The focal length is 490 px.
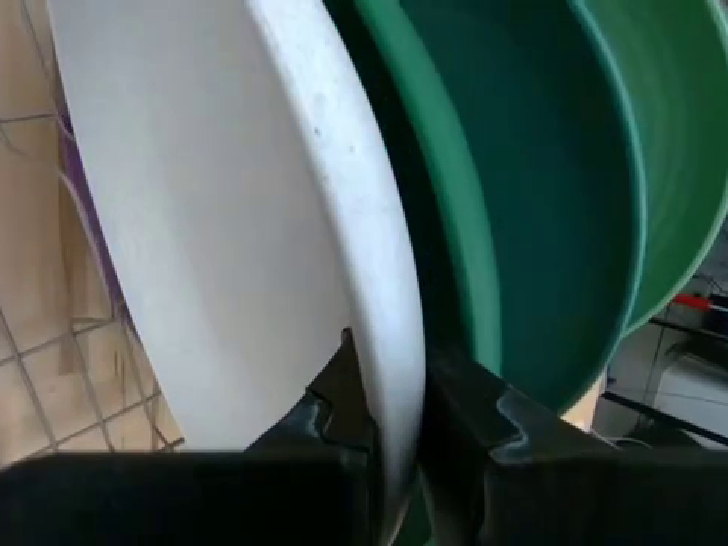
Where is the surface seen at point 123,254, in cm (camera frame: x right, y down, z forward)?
(-9.6, -0.8, 19.3)

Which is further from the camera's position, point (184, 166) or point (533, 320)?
point (184, 166)

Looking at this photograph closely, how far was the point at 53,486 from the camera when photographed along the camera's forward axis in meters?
0.033

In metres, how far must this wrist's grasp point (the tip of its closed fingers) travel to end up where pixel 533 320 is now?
0.045

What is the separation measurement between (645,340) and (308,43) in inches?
150.07

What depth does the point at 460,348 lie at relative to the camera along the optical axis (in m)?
0.100

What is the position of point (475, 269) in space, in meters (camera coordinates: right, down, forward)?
(0.022, -0.001, 0.098)

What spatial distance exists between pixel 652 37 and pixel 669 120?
0.032 metres

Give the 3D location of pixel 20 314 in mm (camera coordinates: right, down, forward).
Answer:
(-194, 24, 267)

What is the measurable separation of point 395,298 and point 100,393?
30.6 cm

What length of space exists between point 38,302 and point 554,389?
0.903 feet

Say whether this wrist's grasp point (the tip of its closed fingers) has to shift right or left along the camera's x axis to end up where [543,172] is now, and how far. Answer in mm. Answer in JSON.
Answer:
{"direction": "right", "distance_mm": 38}

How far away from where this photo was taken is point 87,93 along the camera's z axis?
16.6 cm

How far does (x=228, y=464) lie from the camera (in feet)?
0.114

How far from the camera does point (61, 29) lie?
0.516 ft

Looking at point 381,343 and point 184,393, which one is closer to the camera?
point 381,343

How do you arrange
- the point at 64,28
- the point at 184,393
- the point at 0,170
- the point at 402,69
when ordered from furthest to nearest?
the point at 0,170 > the point at 184,393 > the point at 64,28 > the point at 402,69

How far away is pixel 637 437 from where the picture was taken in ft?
10.516

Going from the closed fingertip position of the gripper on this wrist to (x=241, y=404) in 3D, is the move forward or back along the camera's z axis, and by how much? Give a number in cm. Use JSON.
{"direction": "forward", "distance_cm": 6.2}

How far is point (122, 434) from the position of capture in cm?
32.8

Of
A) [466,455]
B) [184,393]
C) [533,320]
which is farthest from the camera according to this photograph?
[184,393]

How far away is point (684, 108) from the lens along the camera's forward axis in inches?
7.57

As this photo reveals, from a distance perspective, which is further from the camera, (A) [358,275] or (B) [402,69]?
(B) [402,69]

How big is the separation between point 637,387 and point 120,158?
3925 millimetres

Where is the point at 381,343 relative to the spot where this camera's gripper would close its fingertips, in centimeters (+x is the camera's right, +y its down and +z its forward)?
(-0.3, -0.9, -4.0)

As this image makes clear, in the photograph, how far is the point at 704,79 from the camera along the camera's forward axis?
0.610 ft

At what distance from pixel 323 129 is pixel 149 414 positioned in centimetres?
33.3
